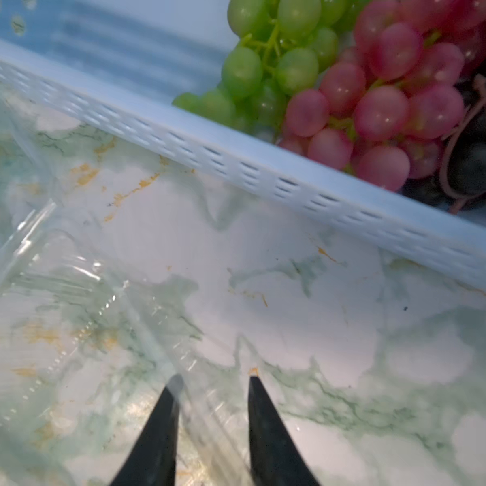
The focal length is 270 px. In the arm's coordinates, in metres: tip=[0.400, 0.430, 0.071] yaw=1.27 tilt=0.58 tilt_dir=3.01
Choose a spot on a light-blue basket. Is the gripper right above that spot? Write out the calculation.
Light-blue basket: pixel (100, 59)
Going straight down, the gripper lands at: (218, 347)
Gap right in the picture ≈ -0.076 m
Gap up in the picture ≈ 0.163 m
Picture right, in the arm's axes = (cos(yaw), sin(yaw)) = (cos(1.27), sin(1.27)) = (0.296, 0.955)
Picture up, in the arm's axes = (-sin(yaw), cos(yaw)) = (-0.955, 0.296)
Move = gap right * picture right + gap up * picture up = -0.076 * (0.296, 0.955) + 0.163 * (-0.955, 0.296) = (-0.178, -0.024) m
New position = tip + move = (0.400, 0.430) + (-0.178, -0.024) = (0.222, 0.406) m
Distance to move = sqrt((-0.178)^2 + (-0.024)^2) = 0.180 m
Lined up (within 0.02 m)? 0.180 >= 0.02, so no
